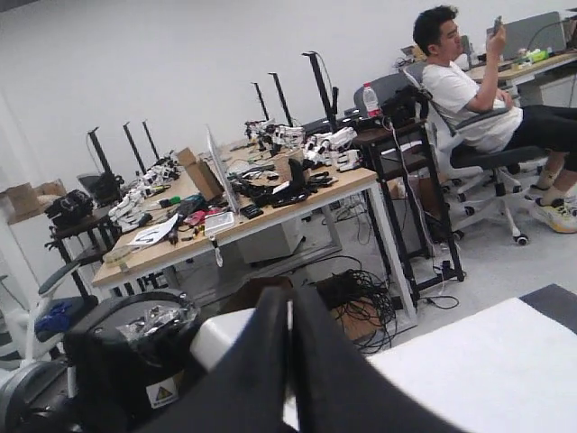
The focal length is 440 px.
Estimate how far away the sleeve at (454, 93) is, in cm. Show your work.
Real span: about 19.2 cm
Opposite edges: (434, 81), (468, 102)
Span in the image = sqrt((468 - 434)^2 + (102 - 81)^2) = 40 px
Distance from the camera = focal length * real span / span in the image = 440 * 19.2 / 40 = 211.2 cm
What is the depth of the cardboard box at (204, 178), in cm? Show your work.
Real span: about 19.3 cm
Opposite edges: (194, 163), (216, 196)
Span in the image = sqrt((216 - 194)^2 + (196 - 163)^2) = 40 px
Distance from the camera = focal length * real span / span in the image = 440 * 19.3 / 40 = 212.3 cm
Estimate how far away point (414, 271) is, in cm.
237.9
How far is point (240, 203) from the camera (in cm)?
207.9
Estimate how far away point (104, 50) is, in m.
4.121
